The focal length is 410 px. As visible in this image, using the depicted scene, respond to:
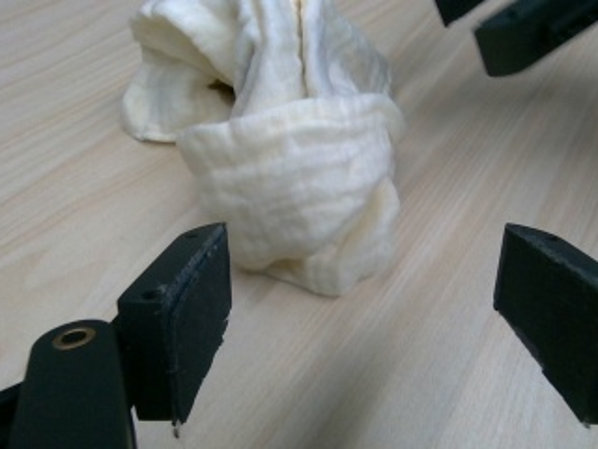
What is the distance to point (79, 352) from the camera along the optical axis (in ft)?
0.211

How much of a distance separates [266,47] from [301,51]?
0.041 ft

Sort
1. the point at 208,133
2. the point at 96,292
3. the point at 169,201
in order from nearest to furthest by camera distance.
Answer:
the point at 208,133, the point at 96,292, the point at 169,201

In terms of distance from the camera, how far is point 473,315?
0.503 ft

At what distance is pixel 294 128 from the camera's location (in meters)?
0.126

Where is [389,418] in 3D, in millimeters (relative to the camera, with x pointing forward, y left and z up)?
(133, -30, -64)

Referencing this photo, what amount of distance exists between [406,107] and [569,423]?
162mm

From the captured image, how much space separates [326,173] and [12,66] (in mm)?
194

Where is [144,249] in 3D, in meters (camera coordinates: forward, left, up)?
(0.164, 0.060, -0.010)

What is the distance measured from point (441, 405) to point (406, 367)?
0.055ft

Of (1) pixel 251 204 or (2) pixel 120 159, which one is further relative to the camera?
(2) pixel 120 159

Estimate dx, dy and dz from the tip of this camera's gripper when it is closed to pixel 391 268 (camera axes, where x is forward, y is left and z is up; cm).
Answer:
(5.1, -2.0, -1.0)

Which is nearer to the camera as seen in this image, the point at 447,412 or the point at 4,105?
the point at 447,412

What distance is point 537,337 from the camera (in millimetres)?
74

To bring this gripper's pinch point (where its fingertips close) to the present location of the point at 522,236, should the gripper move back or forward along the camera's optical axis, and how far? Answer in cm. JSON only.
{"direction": "back", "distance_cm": 3.4}

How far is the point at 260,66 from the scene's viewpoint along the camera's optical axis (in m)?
0.140

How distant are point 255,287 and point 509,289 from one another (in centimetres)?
9.7

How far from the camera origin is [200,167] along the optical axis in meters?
0.135

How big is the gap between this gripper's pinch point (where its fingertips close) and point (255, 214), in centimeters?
4.1

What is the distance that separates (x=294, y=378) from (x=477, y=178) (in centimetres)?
12.8

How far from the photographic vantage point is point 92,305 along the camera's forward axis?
0.151 m

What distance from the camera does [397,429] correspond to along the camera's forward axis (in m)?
0.131

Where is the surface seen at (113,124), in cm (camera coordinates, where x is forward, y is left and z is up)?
(20.2, 8.9, 4.8)

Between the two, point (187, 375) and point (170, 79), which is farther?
point (170, 79)

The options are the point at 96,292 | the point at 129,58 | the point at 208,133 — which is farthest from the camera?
the point at 129,58

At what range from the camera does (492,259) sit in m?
0.167

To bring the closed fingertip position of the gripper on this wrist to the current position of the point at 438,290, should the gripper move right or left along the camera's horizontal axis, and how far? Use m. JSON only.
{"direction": "right", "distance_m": 0.038}
